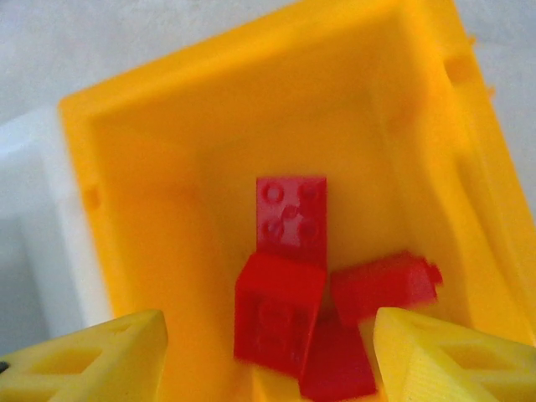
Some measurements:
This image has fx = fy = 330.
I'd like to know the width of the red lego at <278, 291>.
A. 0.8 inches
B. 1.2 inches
B

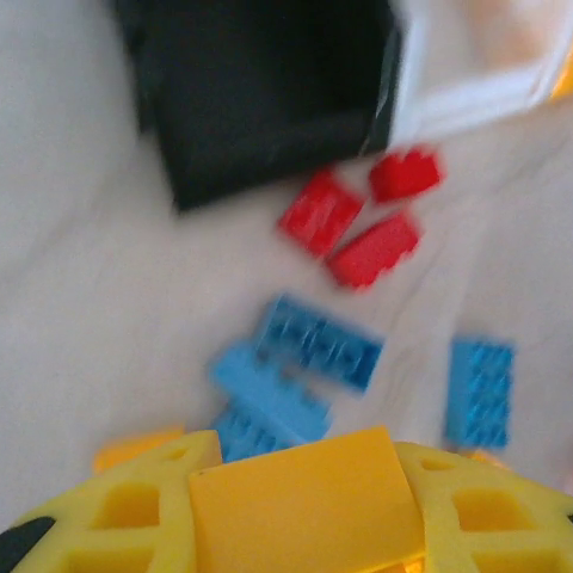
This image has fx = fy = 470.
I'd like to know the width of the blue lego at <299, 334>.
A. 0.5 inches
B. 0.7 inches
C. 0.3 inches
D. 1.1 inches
D

